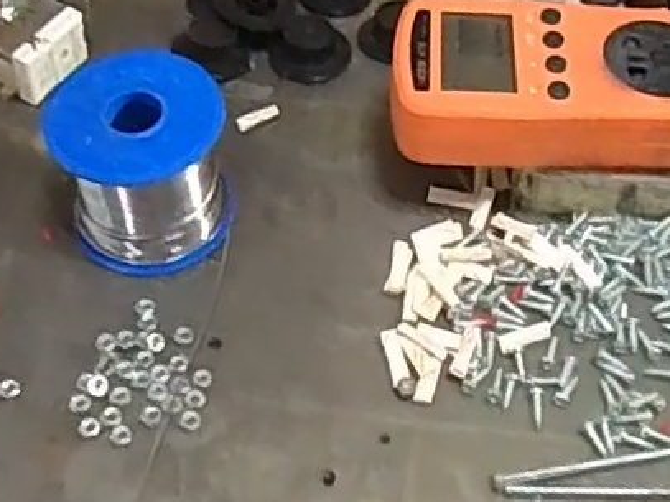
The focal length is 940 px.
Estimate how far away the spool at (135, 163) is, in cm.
36.0
